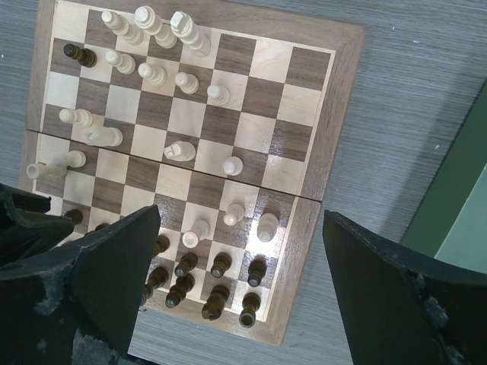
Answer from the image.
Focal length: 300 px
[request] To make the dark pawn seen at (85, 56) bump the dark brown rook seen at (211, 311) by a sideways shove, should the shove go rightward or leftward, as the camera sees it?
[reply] rightward
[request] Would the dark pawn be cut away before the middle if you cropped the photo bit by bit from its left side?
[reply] yes
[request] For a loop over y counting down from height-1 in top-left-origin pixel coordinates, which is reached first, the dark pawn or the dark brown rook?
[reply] the dark brown rook
